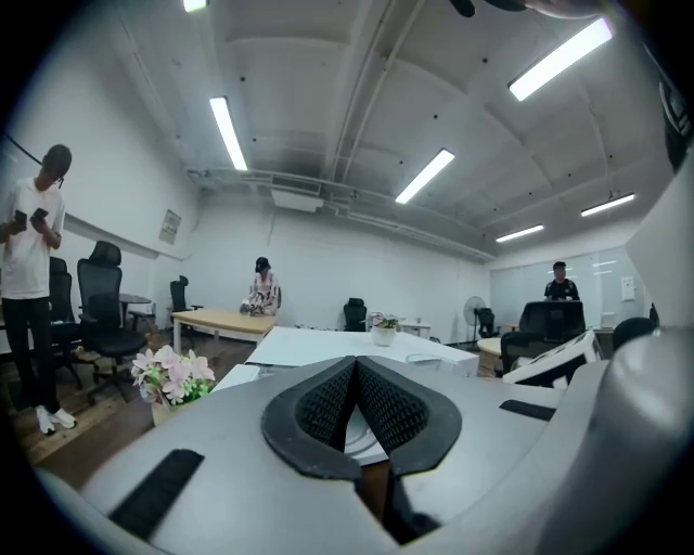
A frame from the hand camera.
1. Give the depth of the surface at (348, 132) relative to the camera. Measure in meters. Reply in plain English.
The surface at (348, 132) sits 2.225 m from the camera.
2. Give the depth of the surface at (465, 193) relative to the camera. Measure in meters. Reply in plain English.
The surface at (465, 193) sits 3.354 m from the camera.
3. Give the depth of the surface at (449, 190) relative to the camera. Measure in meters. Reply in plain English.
The surface at (449, 190) sits 3.388 m from the camera.
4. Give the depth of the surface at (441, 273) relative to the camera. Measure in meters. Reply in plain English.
The surface at (441, 273) sits 4.449 m from the camera.
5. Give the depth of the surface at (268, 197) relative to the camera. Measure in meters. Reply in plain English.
The surface at (268, 197) sits 3.573 m from the camera.
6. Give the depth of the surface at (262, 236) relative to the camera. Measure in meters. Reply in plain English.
The surface at (262, 236) sits 3.469 m from the camera.
